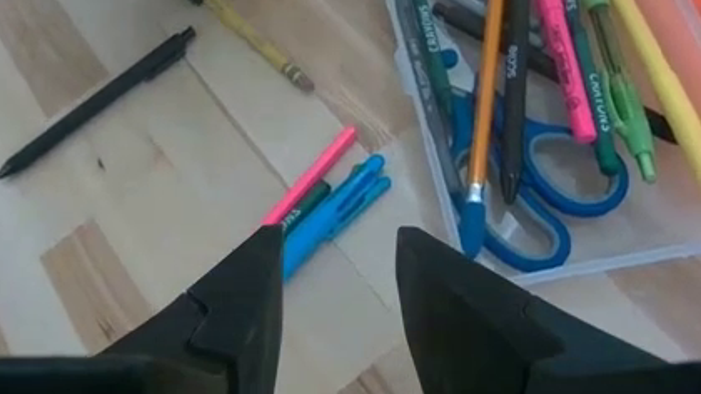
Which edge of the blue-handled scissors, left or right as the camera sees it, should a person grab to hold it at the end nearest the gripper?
left
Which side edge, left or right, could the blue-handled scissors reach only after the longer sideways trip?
left
